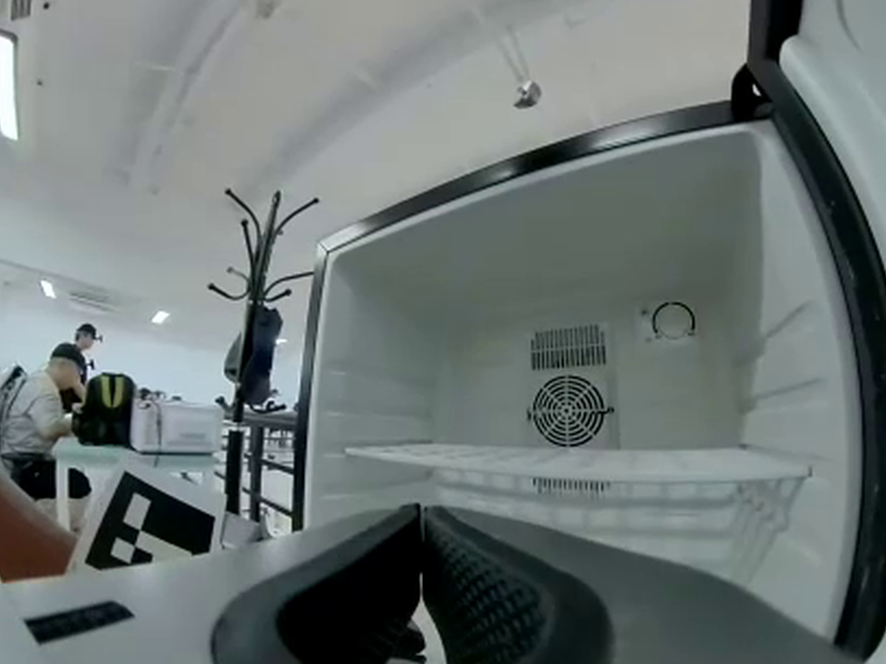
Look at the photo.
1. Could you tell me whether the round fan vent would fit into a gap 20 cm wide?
yes
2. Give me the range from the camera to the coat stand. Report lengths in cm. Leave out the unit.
97
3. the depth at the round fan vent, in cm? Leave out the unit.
35
